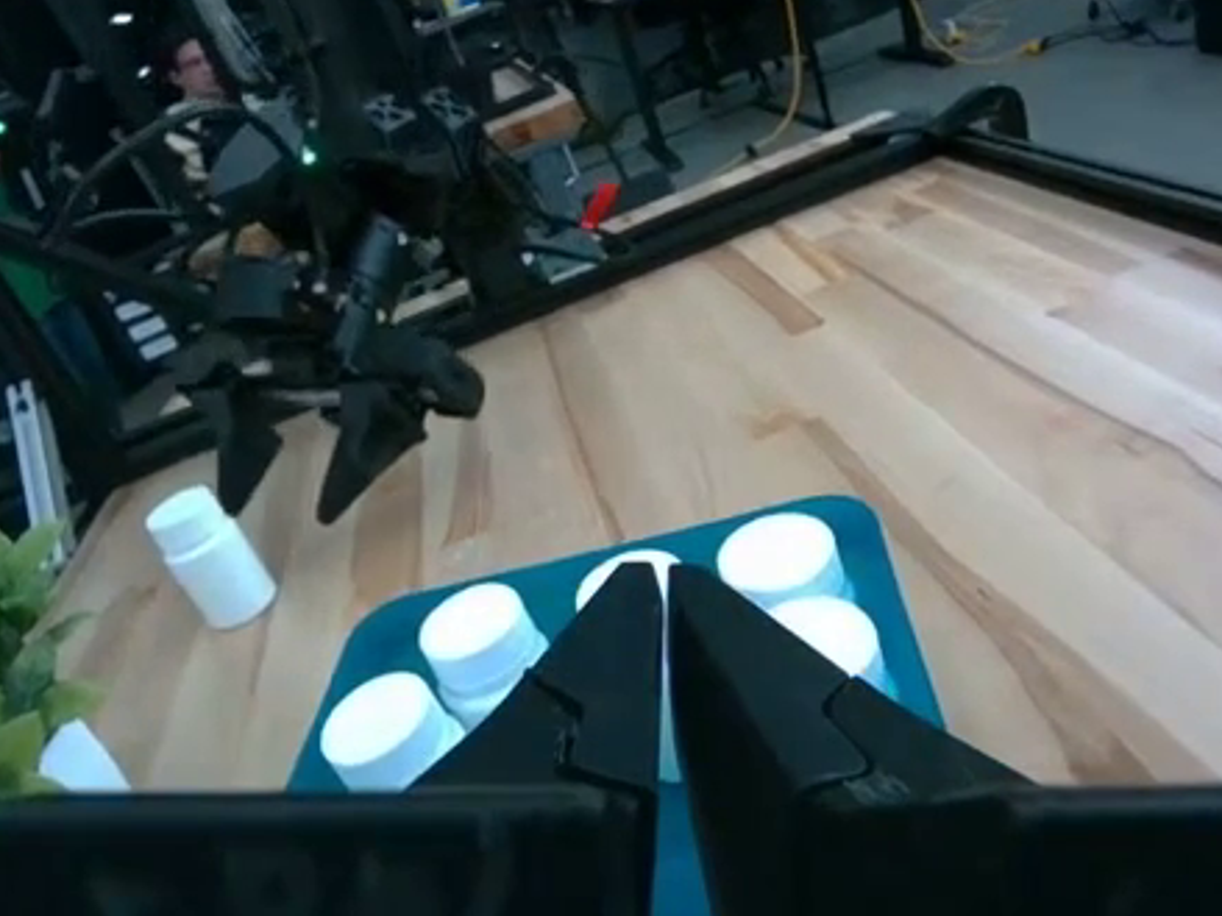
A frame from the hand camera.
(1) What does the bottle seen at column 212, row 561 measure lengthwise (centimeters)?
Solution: 7.6
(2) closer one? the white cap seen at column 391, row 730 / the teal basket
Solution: white cap
